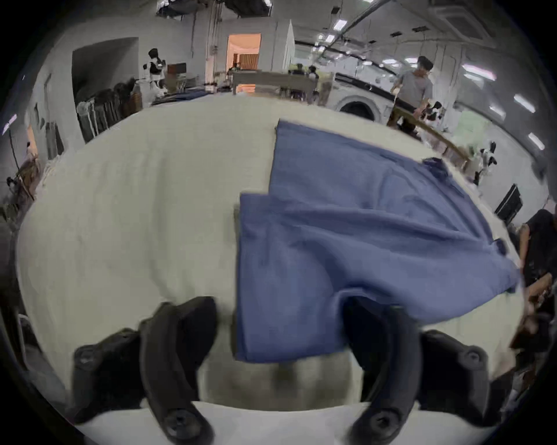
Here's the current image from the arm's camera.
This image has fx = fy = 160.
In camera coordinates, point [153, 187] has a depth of 15.4 cm.
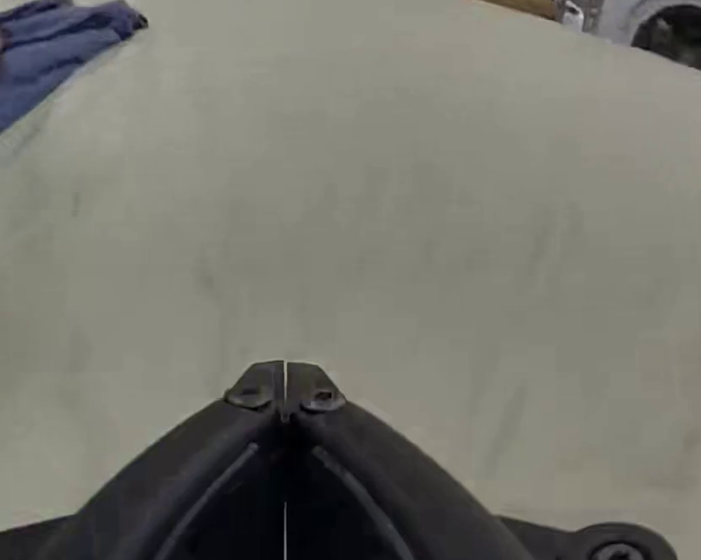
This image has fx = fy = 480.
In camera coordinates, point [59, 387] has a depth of 17.1 cm.
